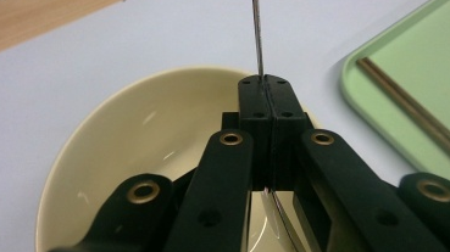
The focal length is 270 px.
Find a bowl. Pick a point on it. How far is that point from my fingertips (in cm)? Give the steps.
Where the fingertips would meet: pixel (256, 98), depth ≈ 10.8 cm
Bowl: pixel (127, 134), depth ≈ 14.2 cm
Ahead = object depth − fingertip depth = 14.2 − 10.8 = 3.4 cm
Right of the fingertips ≈ -6.8 cm
Down from the fingertips ≈ 1.8 cm
Distance = √(ahead² + right² + down²) = √(3.4² + (-6.8)² + 1.8²) = 7.8 cm
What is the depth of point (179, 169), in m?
0.176
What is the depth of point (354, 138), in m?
0.198
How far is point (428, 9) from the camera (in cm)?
26.6
